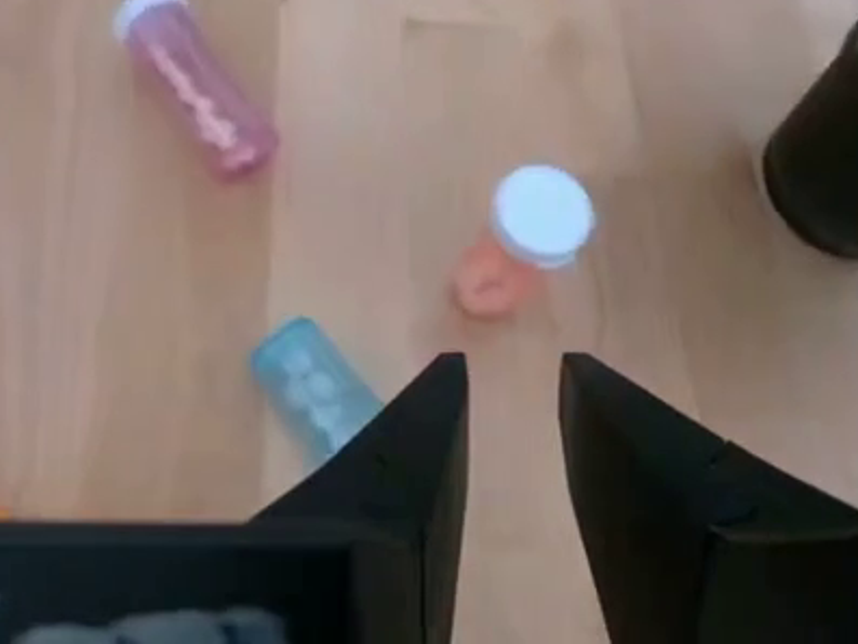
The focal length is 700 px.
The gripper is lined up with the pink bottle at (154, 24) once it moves four inches left and two inches up.
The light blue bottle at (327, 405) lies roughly four inches from the fingertips.
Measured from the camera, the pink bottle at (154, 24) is nine inches away.
